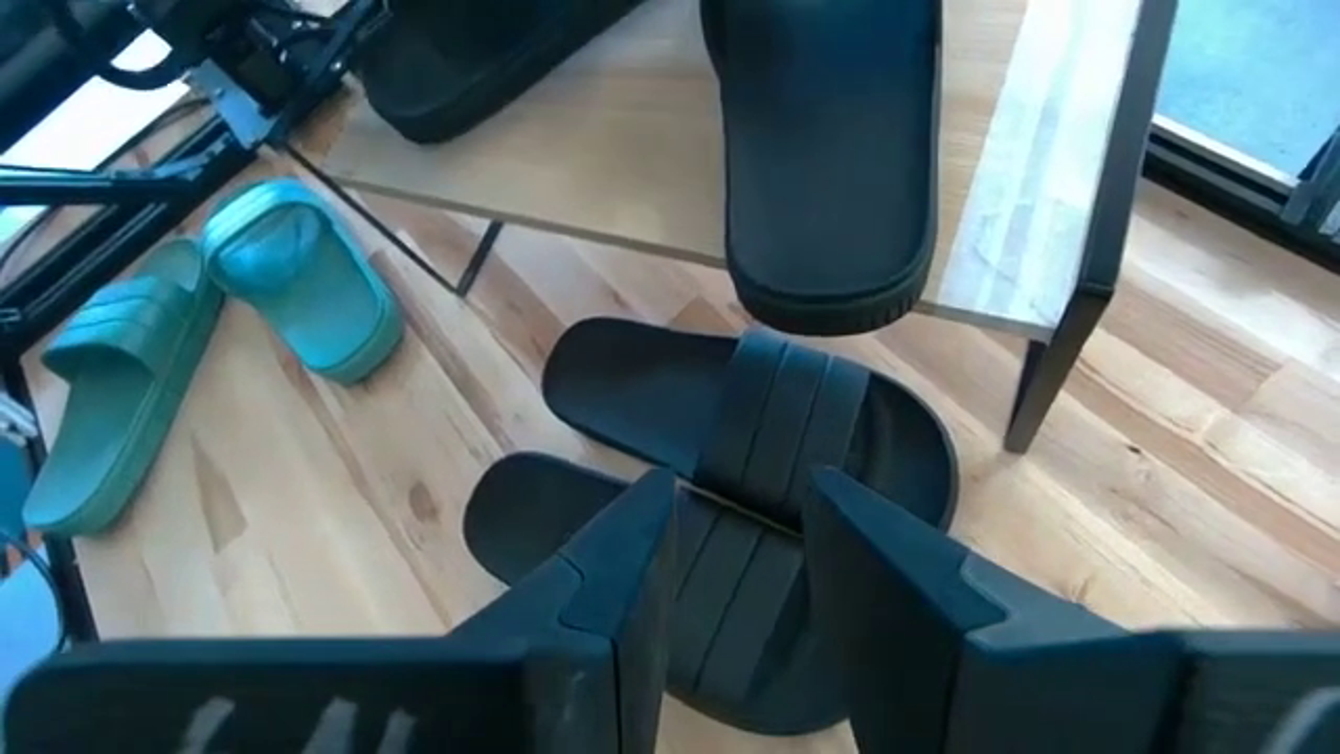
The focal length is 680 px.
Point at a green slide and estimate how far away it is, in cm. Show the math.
Pixel: (128, 348)
Endpoints: (44, 530), (173, 242)
Size in pixels = √((173 - 44)² + (530 - 242)²) = 316 px
Physical size ≈ 26.0 cm
Distance = focal length · physical size / size in pixels = 680 · 26.0 / 316 = 55.9 cm
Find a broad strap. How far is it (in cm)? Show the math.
Pixel: (792, 390)
Endpoints: (720, 408), (846, 454)
Size in pixels = √((846 - 720)² + (454 - 408)²) = 134 px
Physical size ≈ 6.8 cm
Distance = focal length · physical size / size in pixels = 680 · 6.8 / 134 = 34.5 cm
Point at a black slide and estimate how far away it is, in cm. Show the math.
Pixel: (825, 63)
Endpoints: (727, 167), (936, 167)
Size in pixels = 936 - 727 = 209 px
Physical size ≈ 8.1 cm
Distance = focal length · physical size / size in pixels = 680 · 8.1 / 209 = 26.4 cm
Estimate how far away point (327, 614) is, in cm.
44.3
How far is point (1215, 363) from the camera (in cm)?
35.8
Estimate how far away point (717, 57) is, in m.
0.295
